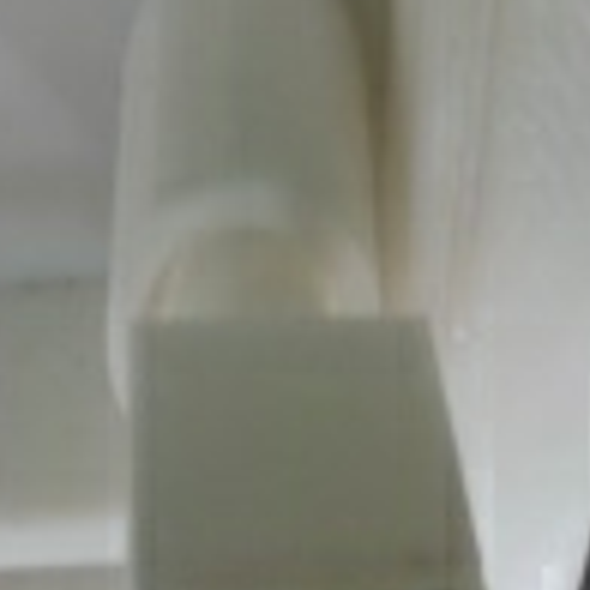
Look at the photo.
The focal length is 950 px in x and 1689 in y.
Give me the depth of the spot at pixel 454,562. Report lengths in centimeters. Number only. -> 8.7
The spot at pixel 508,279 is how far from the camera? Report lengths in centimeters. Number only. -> 11.2
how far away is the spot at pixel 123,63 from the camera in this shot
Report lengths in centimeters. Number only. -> 13.0
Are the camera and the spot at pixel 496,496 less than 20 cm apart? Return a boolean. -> true
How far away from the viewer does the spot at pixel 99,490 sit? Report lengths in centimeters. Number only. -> 13.5
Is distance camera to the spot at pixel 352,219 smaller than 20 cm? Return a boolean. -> true
